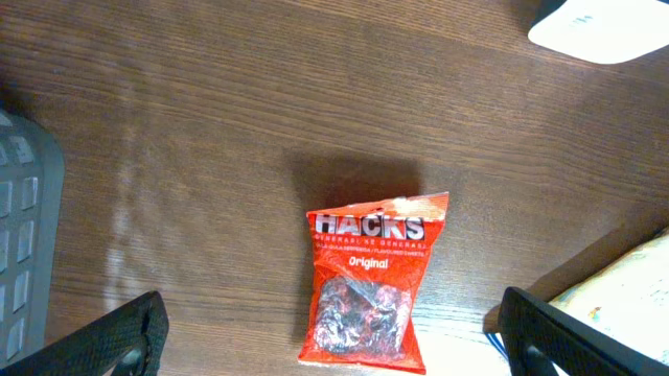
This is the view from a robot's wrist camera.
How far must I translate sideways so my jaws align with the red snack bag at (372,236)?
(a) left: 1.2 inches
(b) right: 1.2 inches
b
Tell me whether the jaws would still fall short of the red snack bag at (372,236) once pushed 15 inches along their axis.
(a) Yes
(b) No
b
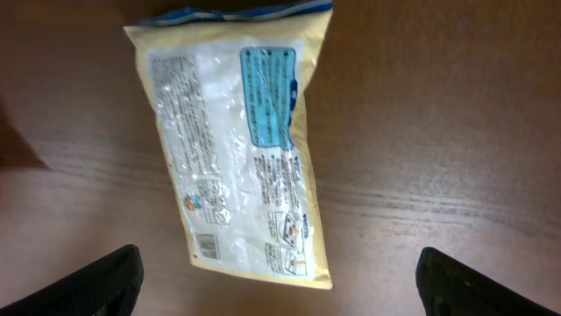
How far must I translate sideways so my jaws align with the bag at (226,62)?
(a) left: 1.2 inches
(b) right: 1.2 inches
a
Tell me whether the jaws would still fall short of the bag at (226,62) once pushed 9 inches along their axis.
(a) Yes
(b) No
b
